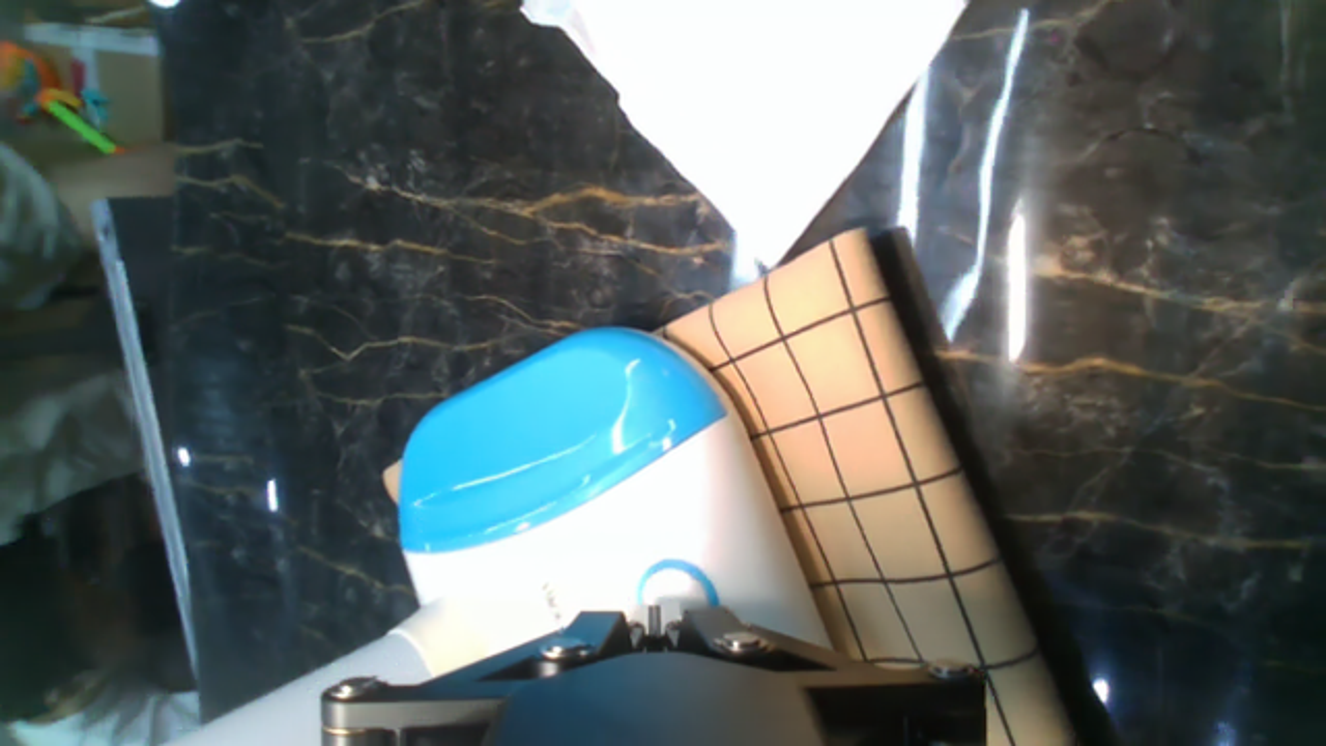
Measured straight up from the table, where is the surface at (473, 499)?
About 34 mm.

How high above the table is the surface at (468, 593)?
About 36 mm.

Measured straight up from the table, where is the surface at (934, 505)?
About 19 mm.

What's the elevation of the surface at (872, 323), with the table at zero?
About 16 mm.

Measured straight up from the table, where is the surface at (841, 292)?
About 17 mm.

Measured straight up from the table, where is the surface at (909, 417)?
About 17 mm.

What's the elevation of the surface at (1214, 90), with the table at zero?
About 0 mm.

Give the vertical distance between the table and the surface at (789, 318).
About 16 mm.

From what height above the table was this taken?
About 240 mm.

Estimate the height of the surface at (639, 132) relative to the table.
About 0 mm.

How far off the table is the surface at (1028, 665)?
About 17 mm.

